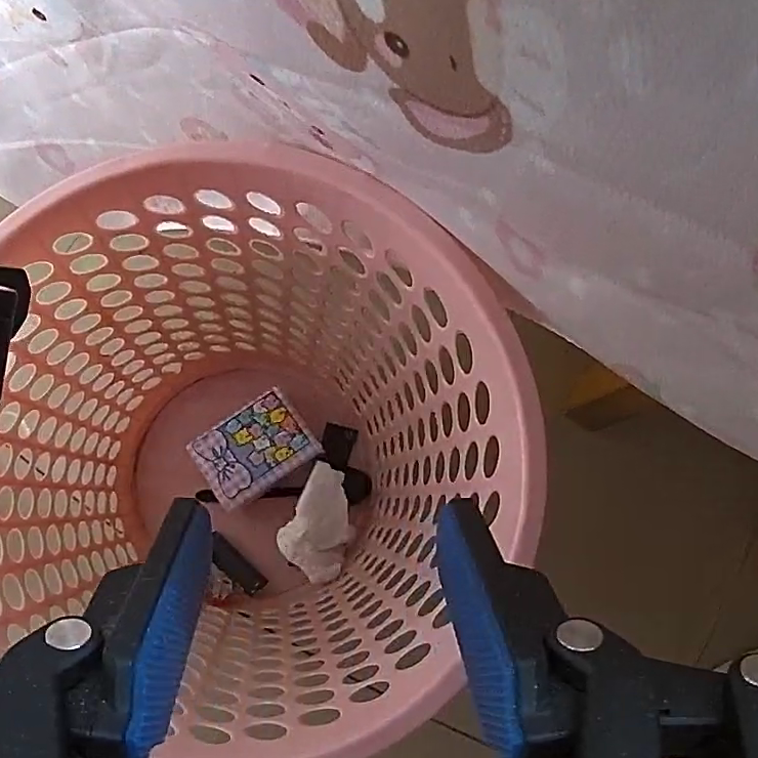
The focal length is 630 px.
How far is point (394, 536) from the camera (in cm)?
34.1
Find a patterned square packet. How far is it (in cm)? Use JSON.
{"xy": [253, 446], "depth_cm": 40.0}
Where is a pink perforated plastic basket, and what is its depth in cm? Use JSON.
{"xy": [428, 645], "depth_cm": 21.9}
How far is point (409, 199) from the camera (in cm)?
23.2
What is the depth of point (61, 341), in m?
0.30
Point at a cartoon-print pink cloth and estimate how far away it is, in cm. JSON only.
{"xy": [683, 20], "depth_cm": 5.8}
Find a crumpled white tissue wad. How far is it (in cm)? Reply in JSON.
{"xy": [320, 520], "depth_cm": 39.8}
